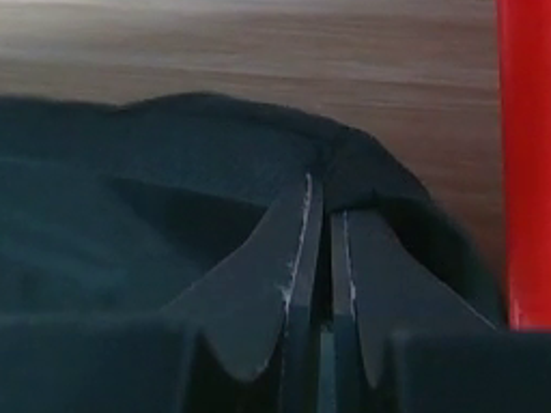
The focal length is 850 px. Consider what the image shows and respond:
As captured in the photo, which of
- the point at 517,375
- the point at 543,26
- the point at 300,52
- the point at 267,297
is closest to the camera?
the point at 517,375

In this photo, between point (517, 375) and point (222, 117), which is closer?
point (517, 375)

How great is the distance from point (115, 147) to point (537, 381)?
210mm

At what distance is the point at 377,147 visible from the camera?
0.220 meters

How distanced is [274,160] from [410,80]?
0.041m

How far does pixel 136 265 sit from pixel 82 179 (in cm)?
2.8

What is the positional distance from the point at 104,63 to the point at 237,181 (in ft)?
0.186

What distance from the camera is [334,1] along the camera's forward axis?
0.702 feet

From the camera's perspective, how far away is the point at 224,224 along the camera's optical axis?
0.227m

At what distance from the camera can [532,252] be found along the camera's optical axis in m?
0.144

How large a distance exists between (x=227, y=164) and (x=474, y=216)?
0.066 m

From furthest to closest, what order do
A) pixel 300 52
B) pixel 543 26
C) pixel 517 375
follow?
pixel 300 52, pixel 543 26, pixel 517 375

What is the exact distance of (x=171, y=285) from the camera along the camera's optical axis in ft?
0.801

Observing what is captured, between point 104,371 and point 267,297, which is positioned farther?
point 267,297

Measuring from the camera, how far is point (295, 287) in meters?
0.094

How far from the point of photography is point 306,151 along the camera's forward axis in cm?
21.6

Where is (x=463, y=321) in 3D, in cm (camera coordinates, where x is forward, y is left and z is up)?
(8.7, -1.9, -1.2)

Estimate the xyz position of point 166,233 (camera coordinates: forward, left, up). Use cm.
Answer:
(23.7, 2.9, -0.7)

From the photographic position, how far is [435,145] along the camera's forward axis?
219 mm

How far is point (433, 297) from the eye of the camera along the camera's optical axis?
0.091 meters

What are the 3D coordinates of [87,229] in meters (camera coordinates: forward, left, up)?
(0.246, 0.053, -0.006)

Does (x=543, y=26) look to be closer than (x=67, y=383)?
No

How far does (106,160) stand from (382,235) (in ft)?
0.460
